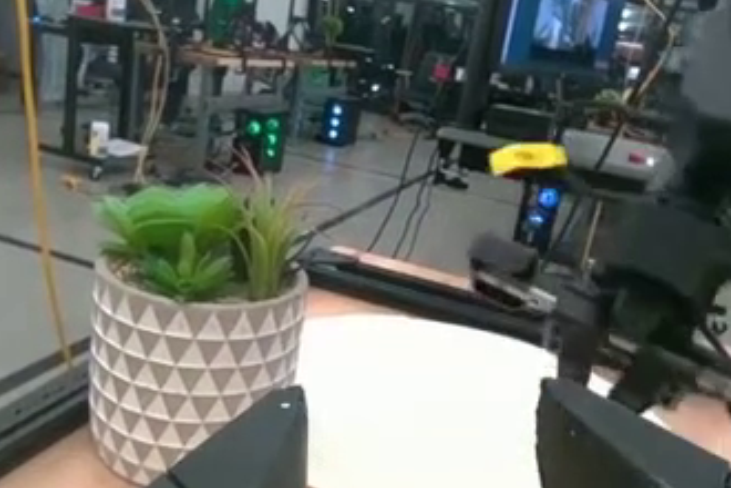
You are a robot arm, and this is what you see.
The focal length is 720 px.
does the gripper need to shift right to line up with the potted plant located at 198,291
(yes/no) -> no
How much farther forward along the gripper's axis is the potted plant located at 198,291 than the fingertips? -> 27.9 centimeters
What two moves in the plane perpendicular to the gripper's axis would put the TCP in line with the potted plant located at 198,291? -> left 9.6 centimeters, then down 8.9 centimeters
